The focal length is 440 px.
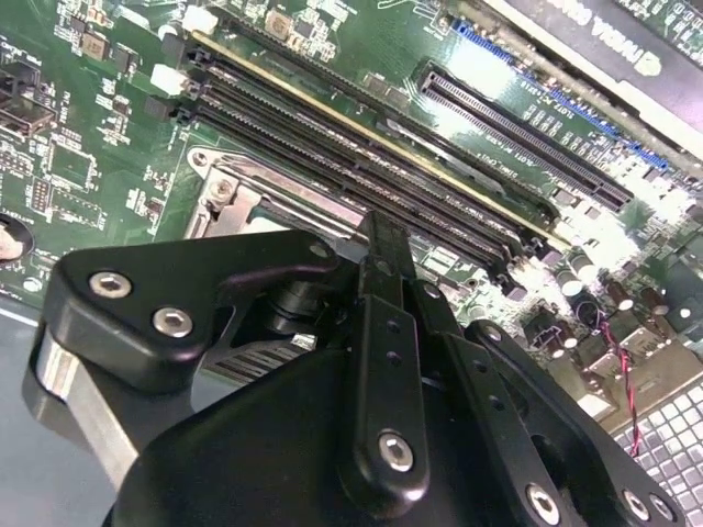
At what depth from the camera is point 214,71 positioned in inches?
5.94

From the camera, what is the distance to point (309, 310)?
0.111m

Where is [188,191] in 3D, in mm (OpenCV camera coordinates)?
(-66, -28, 179)

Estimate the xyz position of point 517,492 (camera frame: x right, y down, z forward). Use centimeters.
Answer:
(2.5, 3.5, 6.5)

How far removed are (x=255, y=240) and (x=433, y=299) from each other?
5.3 cm

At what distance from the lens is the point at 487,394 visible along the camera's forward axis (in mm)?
85

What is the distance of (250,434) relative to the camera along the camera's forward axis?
0.209 feet

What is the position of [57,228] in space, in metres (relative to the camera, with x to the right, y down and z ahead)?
(-0.131, -0.014, 0.192)

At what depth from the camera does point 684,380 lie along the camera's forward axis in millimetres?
176

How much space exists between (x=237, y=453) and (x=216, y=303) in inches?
1.27

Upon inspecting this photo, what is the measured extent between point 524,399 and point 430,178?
0.297 feet

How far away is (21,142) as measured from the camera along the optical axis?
17.0 cm

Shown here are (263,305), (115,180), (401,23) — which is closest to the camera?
(263,305)

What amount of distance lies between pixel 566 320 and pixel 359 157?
5.04 inches

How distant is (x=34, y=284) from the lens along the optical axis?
0.211 meters

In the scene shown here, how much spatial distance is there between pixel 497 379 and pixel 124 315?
0.073 m

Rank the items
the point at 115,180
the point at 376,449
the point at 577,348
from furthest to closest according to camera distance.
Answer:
the point at 577,348 > the point at 115,180 > the point at 376,449

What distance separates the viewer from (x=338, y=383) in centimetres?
8.1

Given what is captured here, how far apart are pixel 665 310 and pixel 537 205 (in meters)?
0.080

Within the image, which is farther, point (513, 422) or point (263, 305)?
point (263, 305)

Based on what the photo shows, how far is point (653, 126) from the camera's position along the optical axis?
0.086m

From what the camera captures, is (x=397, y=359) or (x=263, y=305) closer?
(x=397, y=359)

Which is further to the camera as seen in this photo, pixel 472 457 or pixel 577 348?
pixel 577 348
